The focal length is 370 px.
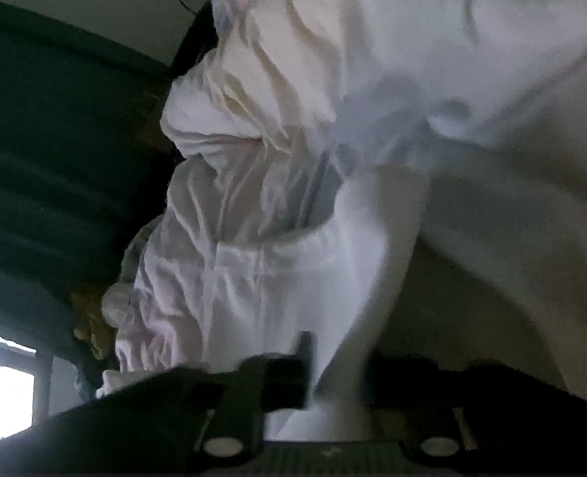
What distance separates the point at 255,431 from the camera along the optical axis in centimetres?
6.0

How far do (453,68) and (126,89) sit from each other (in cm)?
195.3

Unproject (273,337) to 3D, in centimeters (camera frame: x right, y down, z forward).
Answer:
(-1.5, 6.9, 25.3)

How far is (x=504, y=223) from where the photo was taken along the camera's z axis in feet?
0.462

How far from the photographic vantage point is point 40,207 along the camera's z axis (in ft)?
4.397

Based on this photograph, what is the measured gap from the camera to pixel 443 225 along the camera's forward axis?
0.548 ft

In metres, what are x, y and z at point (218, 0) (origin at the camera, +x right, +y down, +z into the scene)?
(-0.139, -0.407, 0.534)

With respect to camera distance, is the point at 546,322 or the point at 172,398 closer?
the point at 172,398

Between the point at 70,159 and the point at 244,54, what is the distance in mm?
1512

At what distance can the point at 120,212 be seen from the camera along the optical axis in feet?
5.026

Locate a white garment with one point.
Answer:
(347, 303)

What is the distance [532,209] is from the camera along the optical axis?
0.430ft

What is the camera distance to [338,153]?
279 mm

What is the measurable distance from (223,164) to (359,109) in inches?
9.23

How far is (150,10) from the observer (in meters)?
1.491

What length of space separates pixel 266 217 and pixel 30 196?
4.961ft

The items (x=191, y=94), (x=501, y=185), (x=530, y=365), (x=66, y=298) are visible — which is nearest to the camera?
(x=530, y=365)

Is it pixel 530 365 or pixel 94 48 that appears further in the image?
pixel 94 48
